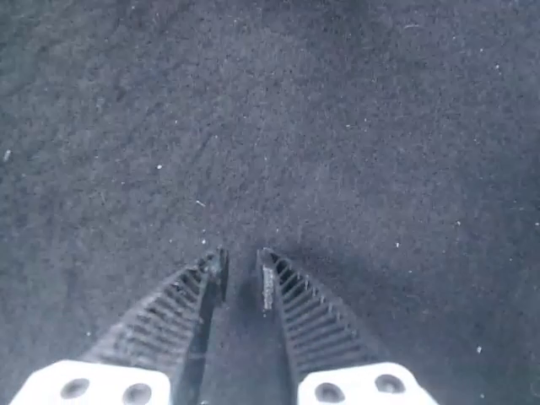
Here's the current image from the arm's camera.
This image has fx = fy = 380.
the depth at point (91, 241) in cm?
I'd say 15.0 cm.
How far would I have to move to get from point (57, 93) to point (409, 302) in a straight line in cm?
Looks like 16.2 cm.
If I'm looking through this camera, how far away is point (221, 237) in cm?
About 15.1 cm.
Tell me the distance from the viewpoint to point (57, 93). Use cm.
Estimated at 15.5 cm.
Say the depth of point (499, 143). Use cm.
The camera is 15.3 cm from point (499, 143).
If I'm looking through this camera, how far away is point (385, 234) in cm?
About 15.1 cm from the camera.
